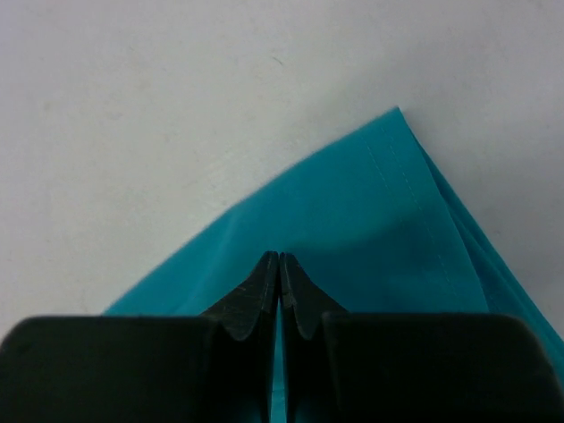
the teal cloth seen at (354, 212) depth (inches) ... 6.2
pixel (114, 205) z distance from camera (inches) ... 7.8
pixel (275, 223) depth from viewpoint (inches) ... 6.6
